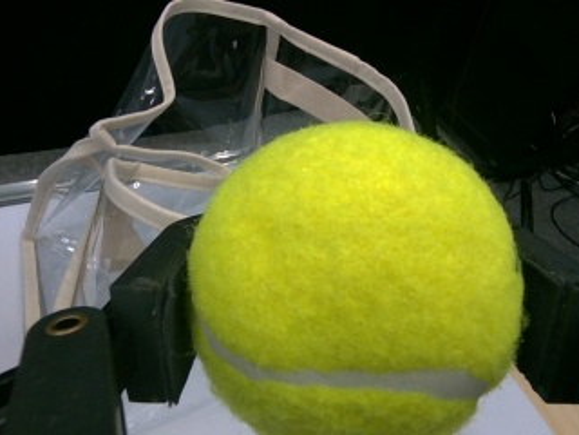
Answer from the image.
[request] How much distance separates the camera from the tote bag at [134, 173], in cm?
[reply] 23.1
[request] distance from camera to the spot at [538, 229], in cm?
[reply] 138.0
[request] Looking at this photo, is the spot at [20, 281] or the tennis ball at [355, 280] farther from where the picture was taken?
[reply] spot at [20, 281]
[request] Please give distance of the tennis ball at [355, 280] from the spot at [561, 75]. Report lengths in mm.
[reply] 1552
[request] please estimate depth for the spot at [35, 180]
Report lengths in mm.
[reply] 1245
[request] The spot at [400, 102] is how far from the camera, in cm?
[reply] 25.5
